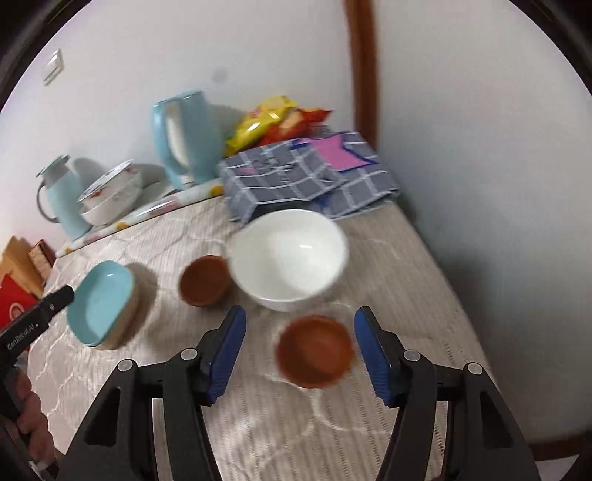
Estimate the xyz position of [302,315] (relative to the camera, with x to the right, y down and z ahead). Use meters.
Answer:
(0.003, 0.070, 0.247)

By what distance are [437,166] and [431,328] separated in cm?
31.1

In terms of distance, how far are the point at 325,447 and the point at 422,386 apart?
0.552ft

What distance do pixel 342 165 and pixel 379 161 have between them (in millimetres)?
64

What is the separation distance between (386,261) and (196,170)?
0.386 m

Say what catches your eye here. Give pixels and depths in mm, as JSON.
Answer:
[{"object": "white bowl", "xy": [290, 259], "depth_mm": 276}]

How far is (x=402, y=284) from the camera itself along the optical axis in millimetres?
256

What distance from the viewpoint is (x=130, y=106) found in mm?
367

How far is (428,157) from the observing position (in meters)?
0.376

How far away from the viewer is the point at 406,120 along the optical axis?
395 mm

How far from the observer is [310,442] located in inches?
6.19

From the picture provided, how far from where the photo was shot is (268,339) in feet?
0.763

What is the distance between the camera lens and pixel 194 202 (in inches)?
16.20

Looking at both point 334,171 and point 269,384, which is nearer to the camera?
point 269,384

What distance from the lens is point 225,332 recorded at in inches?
3.44

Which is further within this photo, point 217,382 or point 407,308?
point 407,308

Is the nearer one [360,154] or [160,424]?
[160,424]

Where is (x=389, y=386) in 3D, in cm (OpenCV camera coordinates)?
(3.0, 4.6, 6.3)
